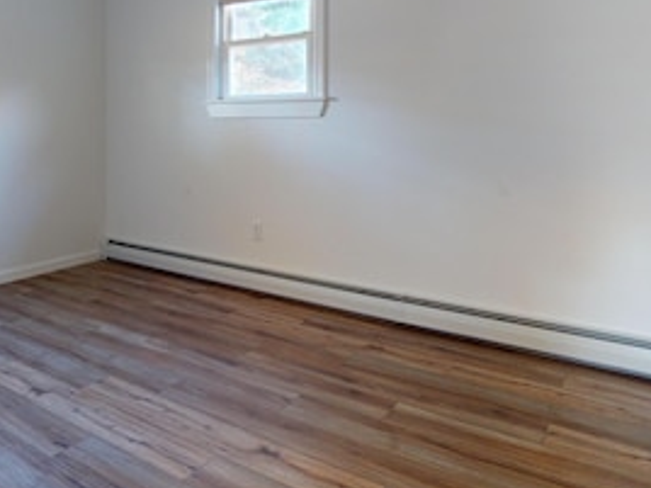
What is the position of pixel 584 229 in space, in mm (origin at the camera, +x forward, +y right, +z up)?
(3037, 1195, 101)

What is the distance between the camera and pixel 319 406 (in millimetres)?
2416

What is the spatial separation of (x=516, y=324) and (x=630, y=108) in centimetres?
118

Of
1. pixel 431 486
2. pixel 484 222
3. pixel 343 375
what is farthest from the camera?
pixel 484 222

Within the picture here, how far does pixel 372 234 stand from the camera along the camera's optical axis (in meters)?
3.53

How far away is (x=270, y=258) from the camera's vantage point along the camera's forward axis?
12.8 feet

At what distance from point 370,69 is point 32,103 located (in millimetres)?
2567

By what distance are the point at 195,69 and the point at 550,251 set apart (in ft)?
8.72

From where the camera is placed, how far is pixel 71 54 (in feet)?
13.4

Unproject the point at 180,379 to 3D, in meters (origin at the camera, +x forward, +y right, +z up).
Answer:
(2.52, -0.69, -0.62)

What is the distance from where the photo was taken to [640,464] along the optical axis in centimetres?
225

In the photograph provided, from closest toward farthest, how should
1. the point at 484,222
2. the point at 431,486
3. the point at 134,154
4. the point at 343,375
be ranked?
the point at 431,486 → the point at 343,375 → the point at 484,222 → the point at 134,154

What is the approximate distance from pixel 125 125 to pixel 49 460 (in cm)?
324

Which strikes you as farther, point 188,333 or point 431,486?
point 188,333

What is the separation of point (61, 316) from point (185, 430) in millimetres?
1526

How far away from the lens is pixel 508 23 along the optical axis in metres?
3.03

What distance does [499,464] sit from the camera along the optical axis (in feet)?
7.01

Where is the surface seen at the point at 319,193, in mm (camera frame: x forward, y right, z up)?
(3677, -85, 353)

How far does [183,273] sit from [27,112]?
1.76m

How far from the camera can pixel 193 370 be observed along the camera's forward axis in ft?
8.63

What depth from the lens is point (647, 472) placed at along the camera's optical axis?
2.21 meters

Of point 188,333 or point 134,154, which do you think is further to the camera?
point 134,154

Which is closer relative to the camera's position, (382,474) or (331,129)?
(382,474)
